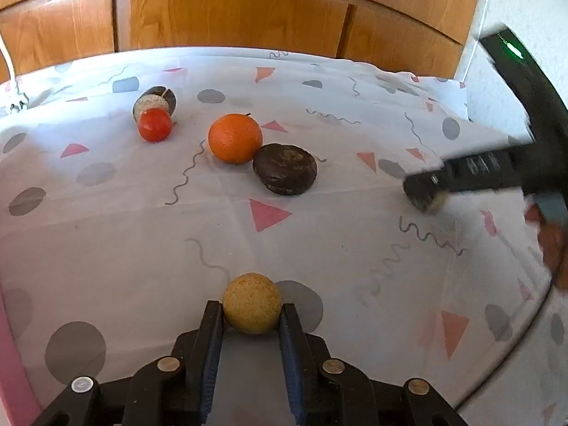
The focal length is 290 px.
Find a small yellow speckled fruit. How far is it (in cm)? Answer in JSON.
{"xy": [252, 299], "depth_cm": 10.8}
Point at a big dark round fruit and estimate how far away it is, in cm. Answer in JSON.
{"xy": [288, 169], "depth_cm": 17.9}
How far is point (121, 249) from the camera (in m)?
0.140
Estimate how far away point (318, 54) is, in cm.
42.4
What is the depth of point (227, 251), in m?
0.149
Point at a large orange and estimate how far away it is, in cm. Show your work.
Position in the image: (234, 136)
Edge pixels: (207, 138), (262, 138)
Span in the image = 262 - 207 = 55 px
Physical span: about 3.9 cm
Depth = focal length * physical span / span in the image = 290 * 3.9 / 55 = 20.6 cm
